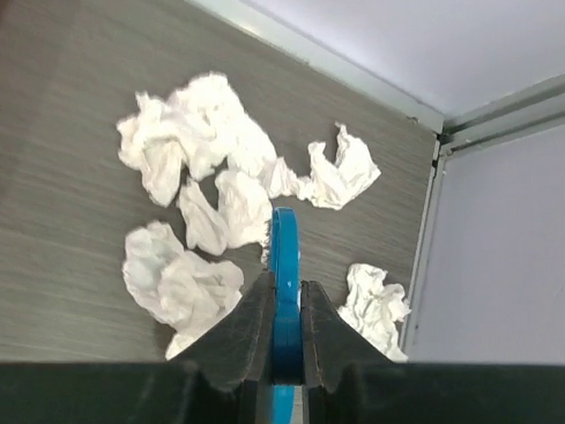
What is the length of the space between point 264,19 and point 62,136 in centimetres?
18.3

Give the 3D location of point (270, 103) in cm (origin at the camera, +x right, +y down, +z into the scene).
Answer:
(-0.9, -8.5, 36.0)

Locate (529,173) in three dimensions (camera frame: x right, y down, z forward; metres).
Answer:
(0.209, -0.032, 0.376)

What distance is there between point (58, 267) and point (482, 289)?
12.78 inches

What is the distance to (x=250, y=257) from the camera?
0.335 m

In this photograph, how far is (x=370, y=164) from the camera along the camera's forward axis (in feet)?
1.201

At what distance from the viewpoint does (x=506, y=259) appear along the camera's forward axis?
36.7 cm

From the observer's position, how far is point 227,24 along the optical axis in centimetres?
35.2

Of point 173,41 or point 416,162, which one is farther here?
point 416,162

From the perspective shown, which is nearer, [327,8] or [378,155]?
[327,8]

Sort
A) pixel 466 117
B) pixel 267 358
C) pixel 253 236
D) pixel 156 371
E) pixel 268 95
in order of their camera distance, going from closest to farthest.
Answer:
1. pixel 156 371
2. pixel 267 358
3. pixel 253 236
4. pixel 268 95
5. pixel 466 117

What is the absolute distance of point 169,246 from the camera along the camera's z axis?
301mm

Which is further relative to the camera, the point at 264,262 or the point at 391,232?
the point at 391,232

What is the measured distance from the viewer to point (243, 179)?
12.92 inches

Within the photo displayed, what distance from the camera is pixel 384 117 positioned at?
410mm

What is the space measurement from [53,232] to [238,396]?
266 millimetres

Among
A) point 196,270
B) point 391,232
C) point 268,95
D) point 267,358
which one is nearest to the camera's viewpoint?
point 267,358

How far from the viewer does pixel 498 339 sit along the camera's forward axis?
34.7 centimetres

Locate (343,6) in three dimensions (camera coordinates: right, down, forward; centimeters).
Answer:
(4.8, -16.0, 35.6)

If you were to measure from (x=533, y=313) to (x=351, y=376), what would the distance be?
34.8 cm

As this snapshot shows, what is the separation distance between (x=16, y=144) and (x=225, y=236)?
14.0 cm

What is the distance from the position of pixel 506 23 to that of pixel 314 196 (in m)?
0.188

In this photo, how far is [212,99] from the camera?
1.056 ft
